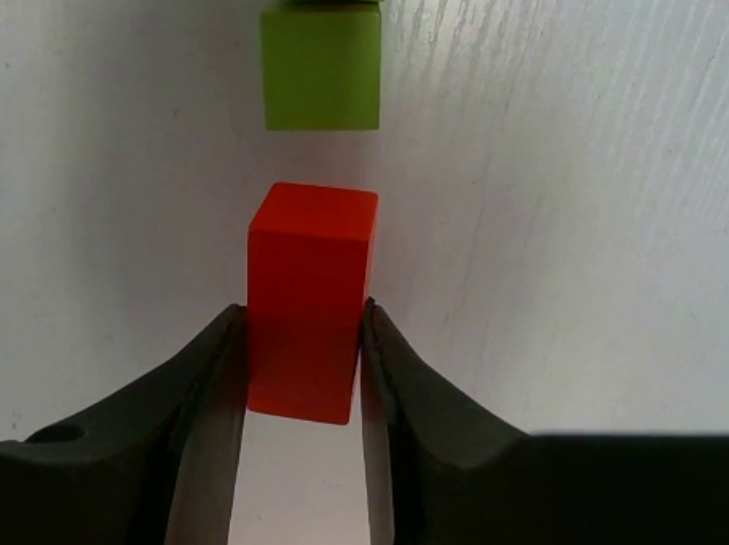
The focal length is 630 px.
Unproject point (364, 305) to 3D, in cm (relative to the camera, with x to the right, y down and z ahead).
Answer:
(0.0, 0.7, 14.3)

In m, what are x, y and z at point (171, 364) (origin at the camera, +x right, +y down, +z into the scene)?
(-0.032, 0.015, 0.103)

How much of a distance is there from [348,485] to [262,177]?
0.12 metres

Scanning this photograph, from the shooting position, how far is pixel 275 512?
0.23 meters

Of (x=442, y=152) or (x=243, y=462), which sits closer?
(x=442, y=152)

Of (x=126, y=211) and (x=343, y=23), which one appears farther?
(x=126, y=211)

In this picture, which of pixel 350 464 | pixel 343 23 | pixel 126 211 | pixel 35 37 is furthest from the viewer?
pixel 350 464

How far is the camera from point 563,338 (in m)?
0.19

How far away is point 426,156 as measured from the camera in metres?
0.16

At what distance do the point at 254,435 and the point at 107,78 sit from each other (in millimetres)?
122

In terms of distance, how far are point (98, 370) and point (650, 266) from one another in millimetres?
170

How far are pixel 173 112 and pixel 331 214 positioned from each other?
2.21 inches

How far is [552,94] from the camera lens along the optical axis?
0.16 m

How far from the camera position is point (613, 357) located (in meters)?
0.20

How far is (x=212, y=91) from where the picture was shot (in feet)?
0.50

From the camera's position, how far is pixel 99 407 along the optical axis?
8.5 cm

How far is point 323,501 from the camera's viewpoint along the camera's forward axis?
0.23m

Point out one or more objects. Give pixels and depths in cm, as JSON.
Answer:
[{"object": "red cube", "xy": [308, 254], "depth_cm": 12.5}]
